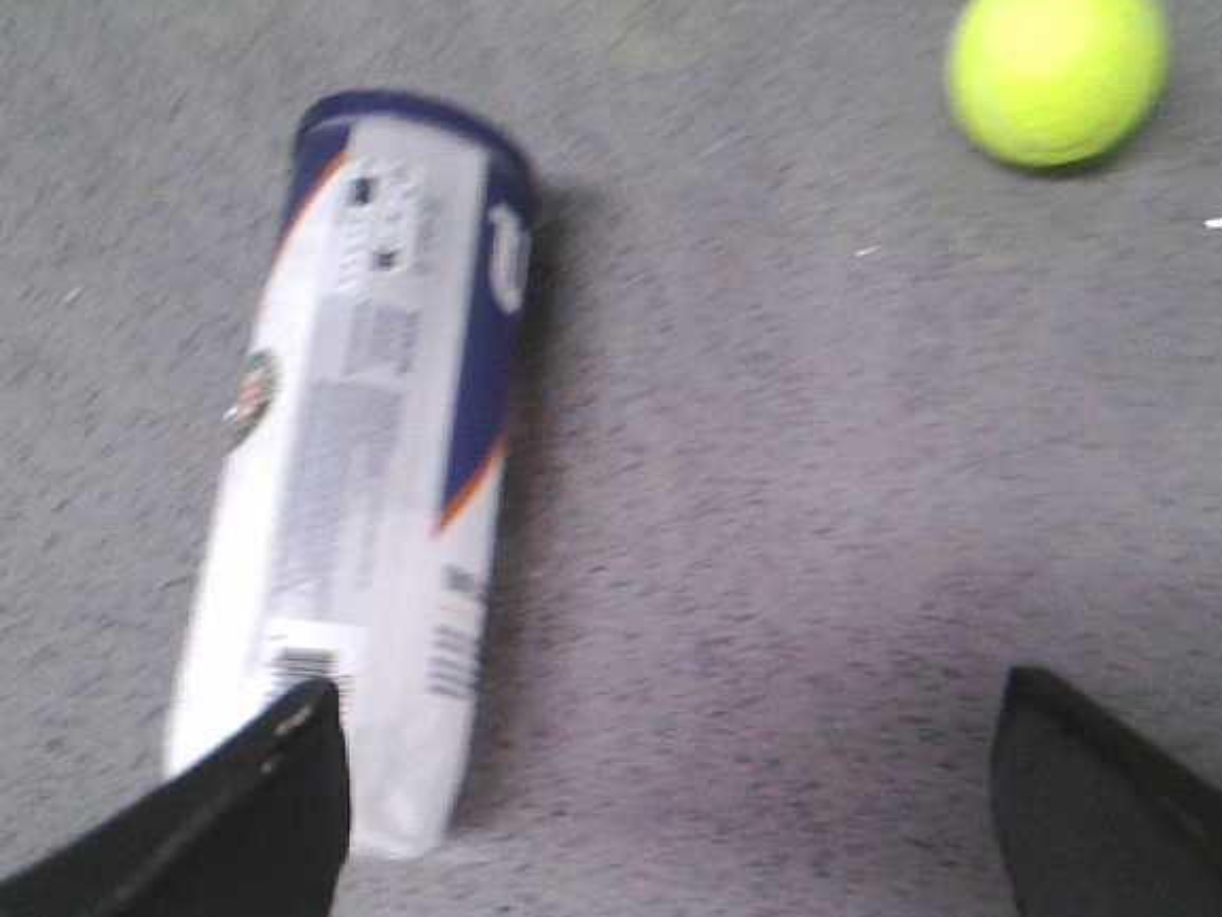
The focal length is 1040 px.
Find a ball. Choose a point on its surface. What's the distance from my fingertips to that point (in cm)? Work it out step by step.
Where the fingertips would meet: pixel (697, 753), depth ≈ 11.7 cm
Ball: pixel (1055, 66), depth ≈ 33.7 cm
Forward = object depth − fingertip depth = 33.7 − 11.7 = 22.0 cm
Right of the fingertips ≈ 12.0 cm
Down from the fingertips ≈ -16.0 cm
Distance = √(forward² + right² + down²) = √(22.0² + 12.0² + (-16.0)²) = 29.7 cm
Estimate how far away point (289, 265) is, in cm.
30.5
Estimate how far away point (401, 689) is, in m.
0.264
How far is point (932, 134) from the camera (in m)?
0.393
